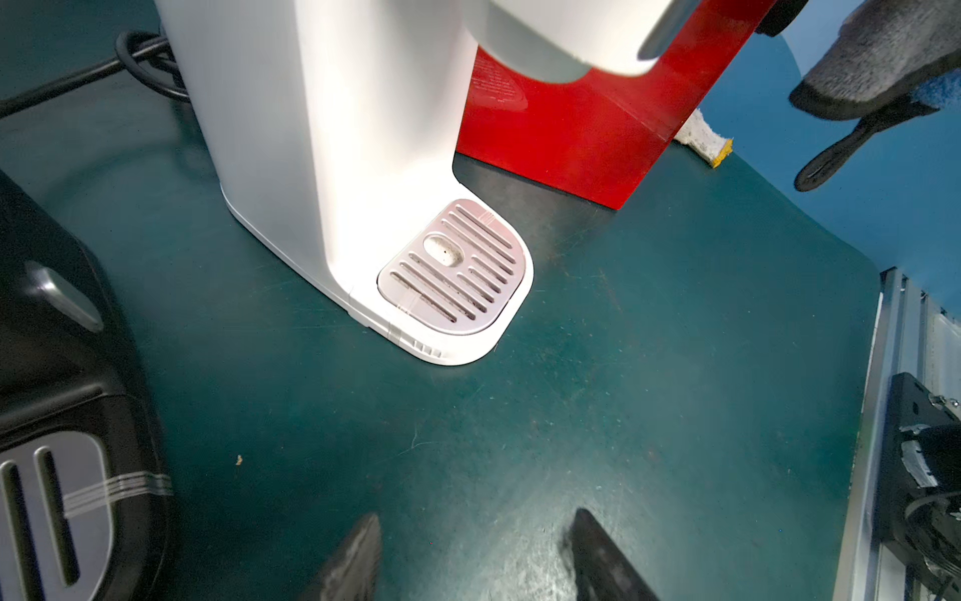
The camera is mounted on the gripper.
(1) Based on this wrist cam shot, is the white machine at (328, 86) left of where the TCP is now?
Solution: yep
(2) Based on this wrist cam shot, is the drip tray at (452, 278) left of where the TCP is now?
Solution: yep
(3) Based on this wrist cam shot, is the black machine at (85, 483) left of where the TCP is now?
Solution: yep
(4) Measured only along the gripper's pointing direction, how far away from the fingertips is the drip tray at (452, 278)?
Solution: approximately 12.2 cm
(5) How far forward until the jaws are level with the white machine at (328, 86)?
Solution: approximately 6.7 cm
